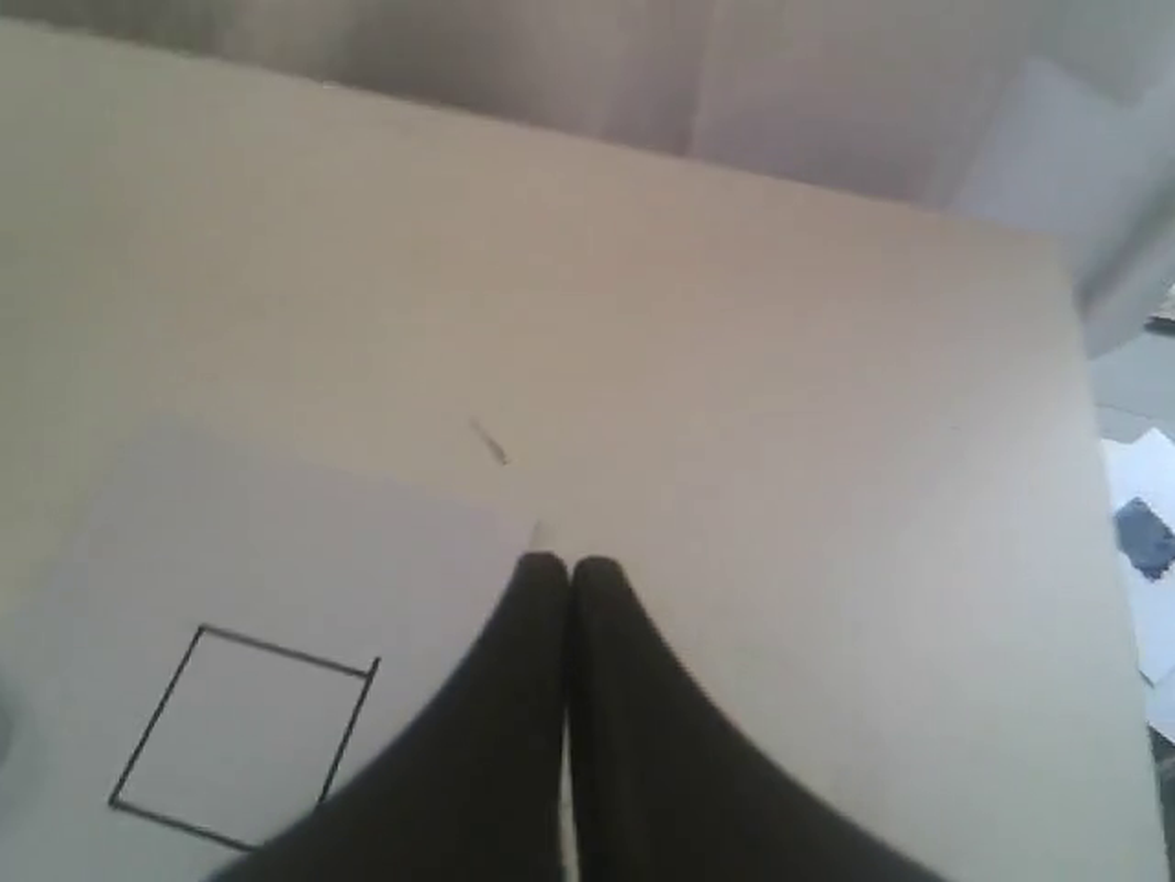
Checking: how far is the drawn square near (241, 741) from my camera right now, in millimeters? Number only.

404

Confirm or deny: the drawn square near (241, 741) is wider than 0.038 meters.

yes

